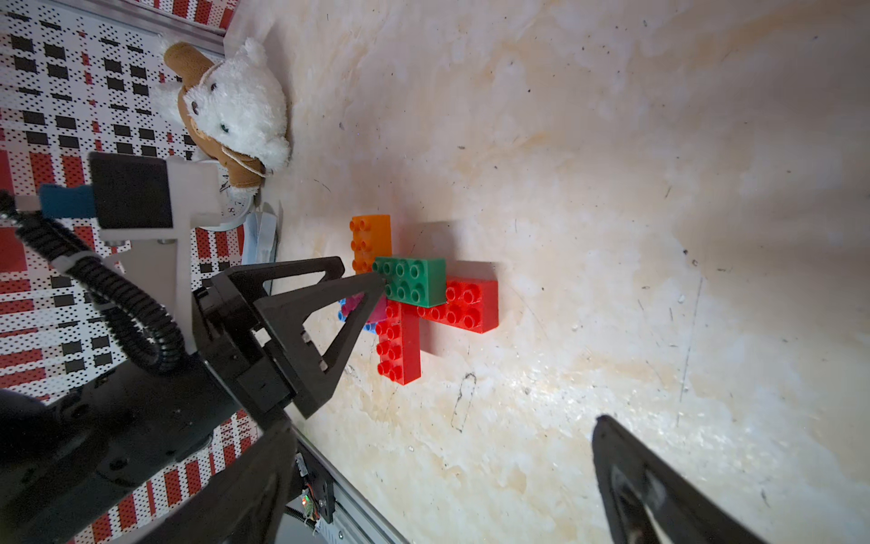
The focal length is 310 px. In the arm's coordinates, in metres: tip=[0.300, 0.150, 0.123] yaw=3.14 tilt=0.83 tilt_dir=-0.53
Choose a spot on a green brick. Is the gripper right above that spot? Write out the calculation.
Green brick: at (415, 276)
Going straight down, the gripper lands at: (576, 348)
Gap right in the picture: about -0.096 m
Gap up in the picture: about 0.036 m
Picture right, in the arm's axes = (cos(yaw), sin(yaw)) = (cos(3.14), sin(3.14)) = (-1.000, 0.002)
Picture up, in the arm's axes = (-sin(yaw), cos(yaw)) = (-0.002, -1.000)
Move = gap right * picture right + gap up * picture up = -0.096 * (-1.000, 0.002) + 0.036 * (-0.002, -1.000) = (0.096, -0.036) m
New position = tip + move = (0.300, 0.150) + (0.096, -0.036) = (0.396, 0.114) m
Distance to move = sqrt(0.096^2 + (-0.036)^2) = 0.103 m
Lined up (within 0.02 m)? 0.103 >= 0.02, so no
